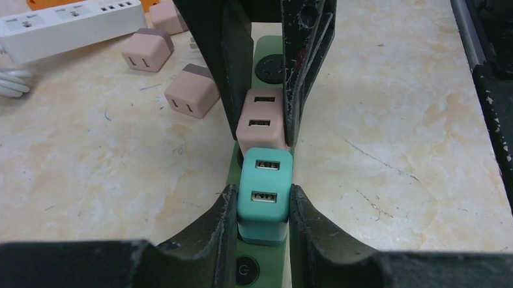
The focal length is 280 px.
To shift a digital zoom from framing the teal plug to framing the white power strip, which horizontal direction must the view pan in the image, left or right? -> left
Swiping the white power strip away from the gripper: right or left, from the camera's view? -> left
